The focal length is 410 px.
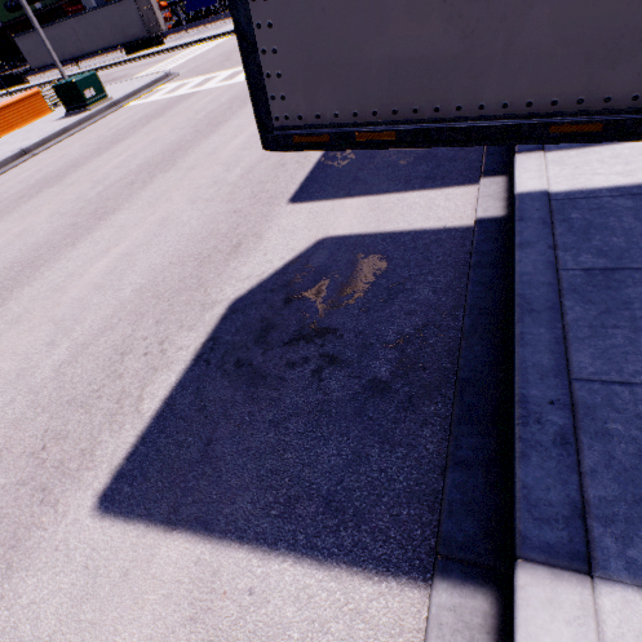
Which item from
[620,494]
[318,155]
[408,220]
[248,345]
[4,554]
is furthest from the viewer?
[318,155]

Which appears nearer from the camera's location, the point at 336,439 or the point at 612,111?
the point at 612,111

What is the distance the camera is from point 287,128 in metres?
2.80

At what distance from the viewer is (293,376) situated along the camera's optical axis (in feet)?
12.3

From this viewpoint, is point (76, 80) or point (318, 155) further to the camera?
point (76, 80)

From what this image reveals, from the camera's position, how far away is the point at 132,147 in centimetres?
1207

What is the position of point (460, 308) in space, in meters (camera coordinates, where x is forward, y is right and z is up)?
(3.93, 1.31, 0.11)

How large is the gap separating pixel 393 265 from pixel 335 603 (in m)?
3.39

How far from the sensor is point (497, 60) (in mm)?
2241

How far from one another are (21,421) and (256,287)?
9.29ft

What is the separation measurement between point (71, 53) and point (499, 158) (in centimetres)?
4755

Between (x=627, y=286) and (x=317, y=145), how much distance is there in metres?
2.62

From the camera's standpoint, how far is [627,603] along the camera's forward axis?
1790mm

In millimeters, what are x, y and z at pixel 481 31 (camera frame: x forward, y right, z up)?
(2189, 799, 1435)

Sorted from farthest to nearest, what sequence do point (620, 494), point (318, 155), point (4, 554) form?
1. point (318, 155)
2. point (4, 554)
3. point (620, 494)

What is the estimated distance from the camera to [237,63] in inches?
769

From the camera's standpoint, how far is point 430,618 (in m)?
2.06

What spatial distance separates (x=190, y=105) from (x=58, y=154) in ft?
15.1

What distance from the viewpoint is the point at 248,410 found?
3.55 m

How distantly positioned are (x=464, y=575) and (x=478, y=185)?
16.1 ft

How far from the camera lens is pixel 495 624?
1982 millimetres

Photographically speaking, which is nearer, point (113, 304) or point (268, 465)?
point (268, 465)

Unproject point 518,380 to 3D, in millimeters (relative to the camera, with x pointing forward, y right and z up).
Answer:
(2812, 1349, -415)
